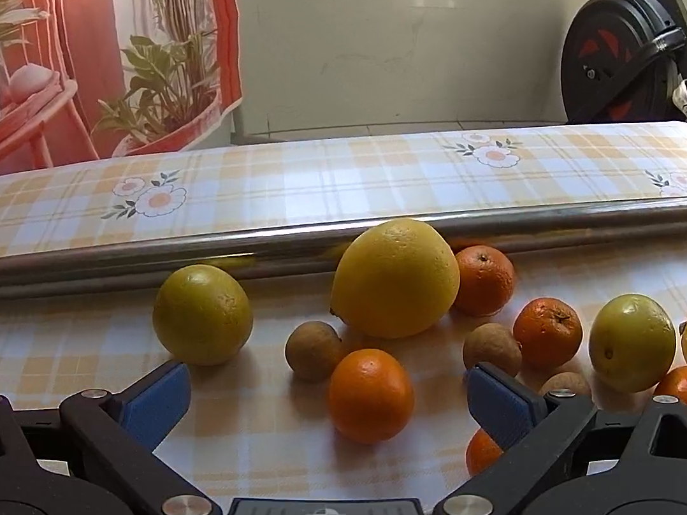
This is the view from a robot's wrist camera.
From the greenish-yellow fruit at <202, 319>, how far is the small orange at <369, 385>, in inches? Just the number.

3.1

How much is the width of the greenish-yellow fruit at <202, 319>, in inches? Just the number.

1.8

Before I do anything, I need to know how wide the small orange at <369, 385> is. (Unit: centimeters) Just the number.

3.5

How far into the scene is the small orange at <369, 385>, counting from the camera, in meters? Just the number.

0.185

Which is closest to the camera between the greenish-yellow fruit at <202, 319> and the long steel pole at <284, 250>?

greenish-yellow fruit

